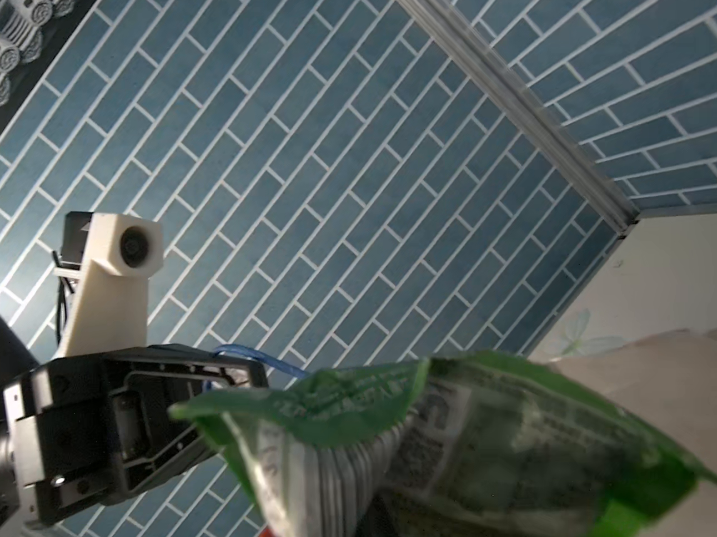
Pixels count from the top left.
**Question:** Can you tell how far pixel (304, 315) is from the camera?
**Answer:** 620 millimeters

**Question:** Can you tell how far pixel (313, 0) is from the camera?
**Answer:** 593 millimeters

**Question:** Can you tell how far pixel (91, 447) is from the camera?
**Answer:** 156 millimeters

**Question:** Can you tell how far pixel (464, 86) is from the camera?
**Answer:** 638 millimeters

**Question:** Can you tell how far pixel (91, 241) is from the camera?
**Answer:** 185 millimeters

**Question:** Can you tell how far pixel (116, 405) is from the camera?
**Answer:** 161 millimeters

